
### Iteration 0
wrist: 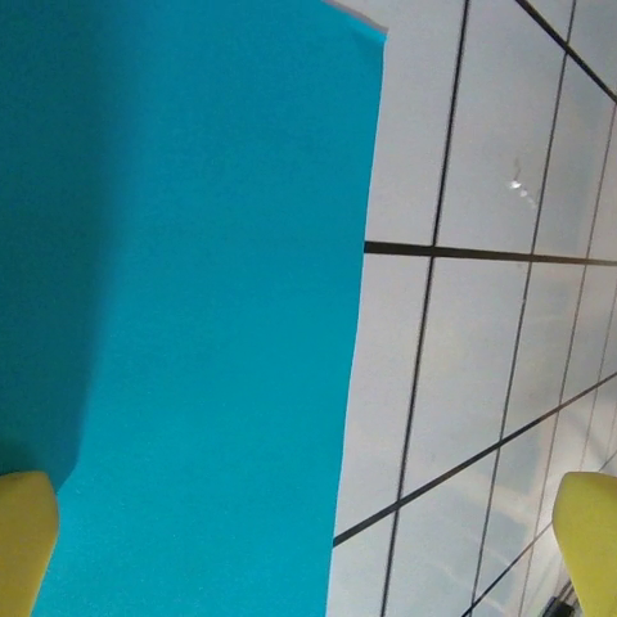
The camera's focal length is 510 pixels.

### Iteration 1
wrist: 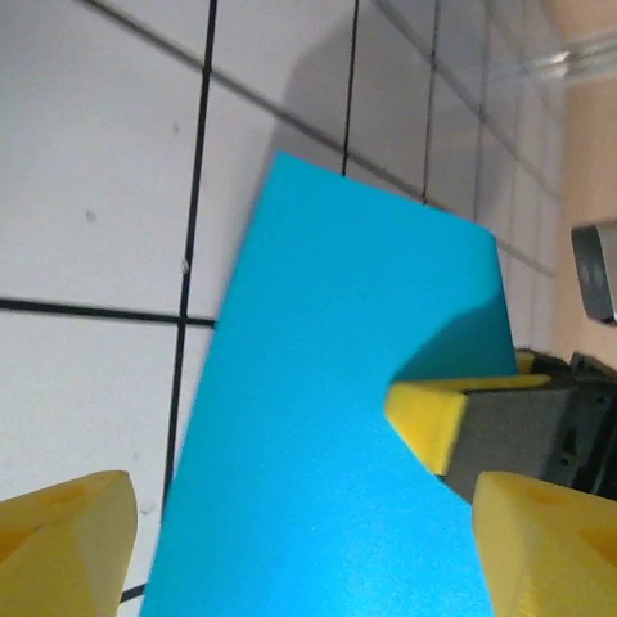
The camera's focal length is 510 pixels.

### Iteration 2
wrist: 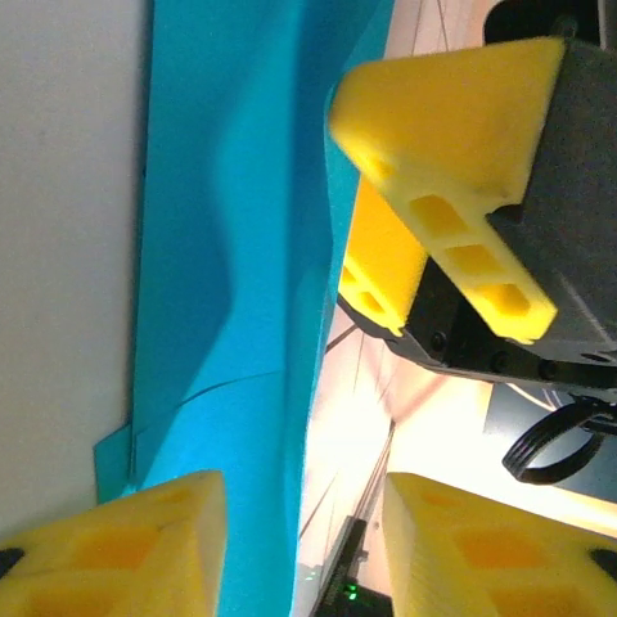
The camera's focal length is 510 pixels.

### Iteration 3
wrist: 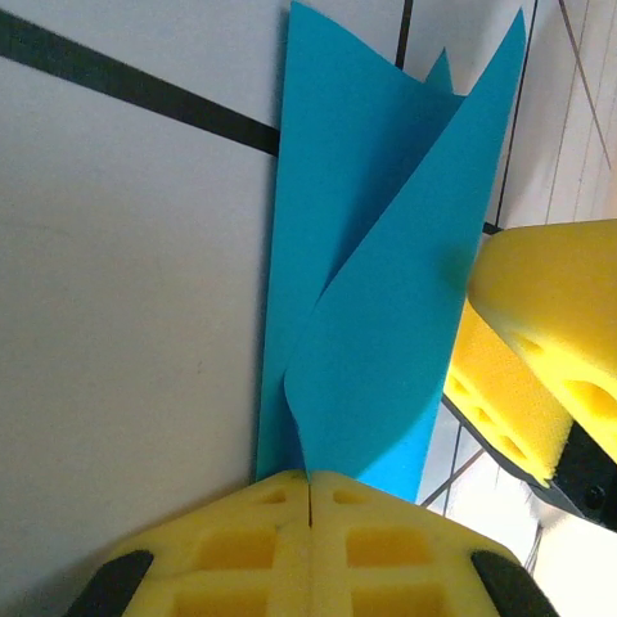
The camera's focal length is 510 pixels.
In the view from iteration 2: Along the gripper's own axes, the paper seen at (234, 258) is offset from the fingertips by 0.5 in to the left, 1.5 in up and 1.0 in forward.
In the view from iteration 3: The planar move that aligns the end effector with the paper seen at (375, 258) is 0.5 in to the right and 1.5 in up.
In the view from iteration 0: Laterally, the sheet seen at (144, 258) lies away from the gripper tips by 1.3 in to the left.
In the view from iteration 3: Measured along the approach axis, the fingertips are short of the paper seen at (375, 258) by 0.9 in.
